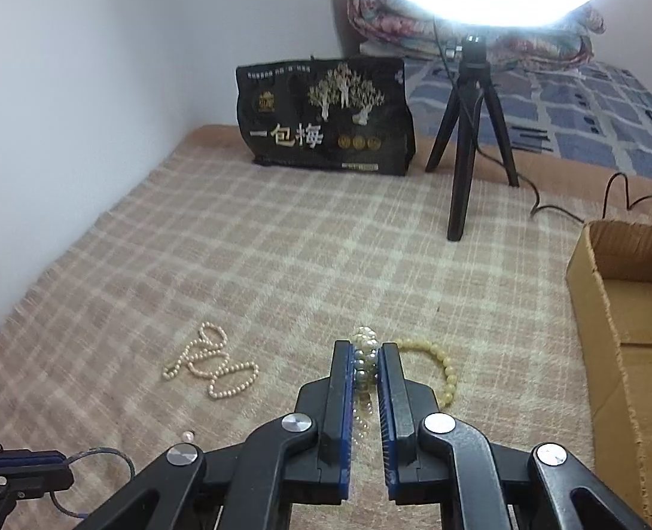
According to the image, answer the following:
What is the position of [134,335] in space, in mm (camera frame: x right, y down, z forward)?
(-184, 68, 314)

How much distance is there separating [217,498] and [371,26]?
1.125 metres

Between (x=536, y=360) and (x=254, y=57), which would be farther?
(x=254, y=57)

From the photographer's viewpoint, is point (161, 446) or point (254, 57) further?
point (254, 57)

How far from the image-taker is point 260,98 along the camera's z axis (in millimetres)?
454

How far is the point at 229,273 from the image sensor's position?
0.358 m

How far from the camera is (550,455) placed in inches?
2.33

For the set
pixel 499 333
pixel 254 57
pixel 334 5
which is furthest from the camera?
pixel 334 5

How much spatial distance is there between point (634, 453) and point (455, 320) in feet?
0.579

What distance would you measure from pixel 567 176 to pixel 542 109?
12.67 inches

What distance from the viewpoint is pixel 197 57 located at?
570 millimetres

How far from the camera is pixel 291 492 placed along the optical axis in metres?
0.067

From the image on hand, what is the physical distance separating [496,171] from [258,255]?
1.021 feet

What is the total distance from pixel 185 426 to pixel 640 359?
360 mm

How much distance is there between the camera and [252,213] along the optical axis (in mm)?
427

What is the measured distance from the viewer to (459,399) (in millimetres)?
232

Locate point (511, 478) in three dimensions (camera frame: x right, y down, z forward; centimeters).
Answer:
(3.7, 4.5, 6.0)

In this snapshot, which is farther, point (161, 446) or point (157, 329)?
point (157, 329)

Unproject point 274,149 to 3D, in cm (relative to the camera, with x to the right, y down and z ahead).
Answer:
(-7.2, -15.6, 48.5)

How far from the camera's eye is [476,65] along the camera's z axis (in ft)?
0.954

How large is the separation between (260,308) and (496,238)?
23.6 centimetres

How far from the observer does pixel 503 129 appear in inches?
13.60

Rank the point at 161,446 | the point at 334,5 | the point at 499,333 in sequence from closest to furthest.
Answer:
the point at 161,446
the point at 499,333
the point at 334,5
